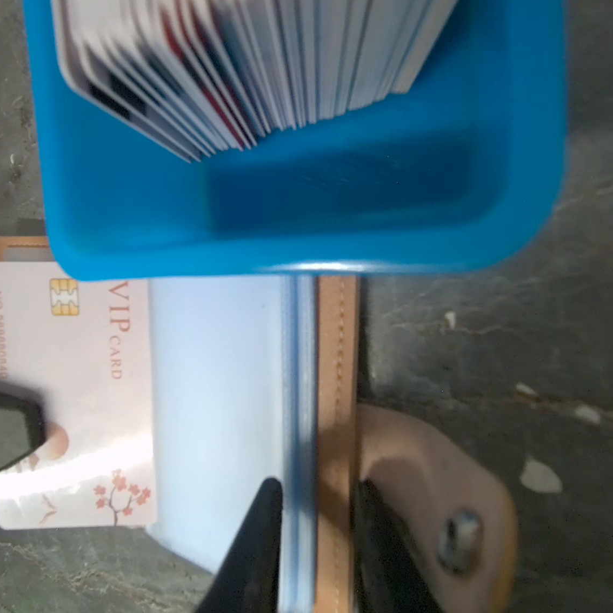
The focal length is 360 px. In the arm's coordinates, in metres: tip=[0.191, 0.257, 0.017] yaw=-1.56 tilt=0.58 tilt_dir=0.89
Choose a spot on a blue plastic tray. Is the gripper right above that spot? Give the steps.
Blue plastic tray: at (414, 186)
Going straight down, the gripper lands at: (327, 492)
Gap right in the picture: about 0.020 m
Gap up in the picture: about 0.075 m
Picture right, in the arm's axes = (cos(yaw), sin(yaw)) = (cos(-1.56), sin(-1.56)) = (0.011, -1.000)
Picture up, in the arm's axes = (-sin(yaw), cos(yaw)) = (1.000, 0.011)
Move = gap right * picture right + gap up * picture up = 0.020 * (0.011, -1.000) + 0.075 * (1.000, 0.011) = (0.075, -0.019) m
New position = tip + move = (0.191, 0.257) + (0.075, -0.019) = (0.266, 0.238) m
Length of the move = sqrt(0.075^2 + (-0.019)^2) = 0.077 m
Lined up (within 0.02 m)? 0.077 >= 0.02, so no
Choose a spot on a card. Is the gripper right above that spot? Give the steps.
Card: at (65, 332)
Going straight down, the gripper lands at: (327, 492)
Gap right in the picture: about -0.089 m
Gap up in the picture: about 0.034 m
Picture right, in the arm's axes = (cos(yaw), sin(yaw)) = (cos(-1.56), sin(-1.56)) = (0.011, -1.000)
Picture up, in the arm's axes = (-sin(yaw), cos(yaw)) = (1.000, 0.011)
Move = gap right * picture right + gap up * picture up = -0.089 * (0.011, -1.000) + 0.034 * (1.000, 0.011) = (0.033, 0.089) m
New position = tip + move = (0.191, 0.257) + (0.033, 0.089) = (0.224, 0.346) m
Length of the move = sqrt(0.033^2 + 0.089^2) = 0.095 m
Lined up (within 0.02 m)? 0.095 >= 0.02, so no
